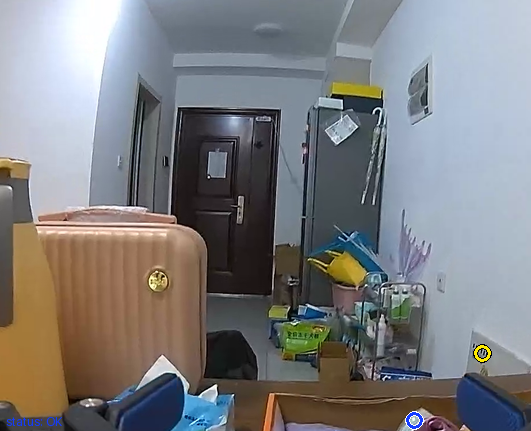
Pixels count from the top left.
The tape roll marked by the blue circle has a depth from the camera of thirty-eight centimetres.
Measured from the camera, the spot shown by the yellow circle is one hundred thirty-five centimetres away.
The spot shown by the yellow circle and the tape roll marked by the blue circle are one hundred nineteen centimetres apart.
